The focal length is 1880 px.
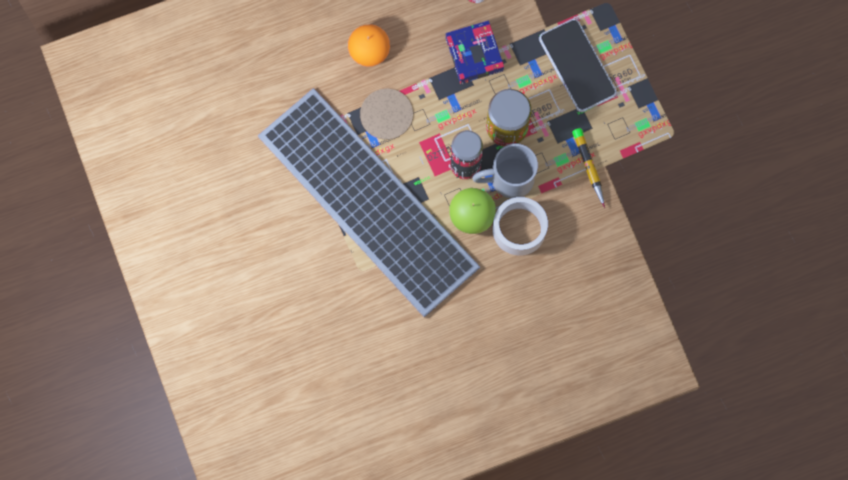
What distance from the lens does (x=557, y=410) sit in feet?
10.451

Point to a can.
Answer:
(508,117)

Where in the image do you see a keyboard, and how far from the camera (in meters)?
[369,202], 3.252 meters

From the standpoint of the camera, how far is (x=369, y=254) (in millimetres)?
3231

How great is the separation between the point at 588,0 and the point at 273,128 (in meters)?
1.149

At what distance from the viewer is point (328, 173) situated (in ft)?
10.707

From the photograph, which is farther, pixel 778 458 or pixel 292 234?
pixel 778 458

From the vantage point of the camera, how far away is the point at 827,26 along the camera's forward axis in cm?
416.8

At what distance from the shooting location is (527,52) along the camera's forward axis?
3.328m

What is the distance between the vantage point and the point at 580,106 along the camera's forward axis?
329.8 centimetres

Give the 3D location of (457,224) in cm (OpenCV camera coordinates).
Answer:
(5.7, -2.6, 320.6)

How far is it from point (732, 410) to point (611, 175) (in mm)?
570

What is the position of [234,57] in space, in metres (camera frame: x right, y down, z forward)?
(-0.336, -0.323, 3.325)

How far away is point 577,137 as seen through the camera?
3278 millimetres

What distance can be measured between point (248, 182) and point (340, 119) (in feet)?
0.639

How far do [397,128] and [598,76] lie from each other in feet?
1.203

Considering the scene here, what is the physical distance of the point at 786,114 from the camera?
13.523 ft

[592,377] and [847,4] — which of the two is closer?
[592,377]
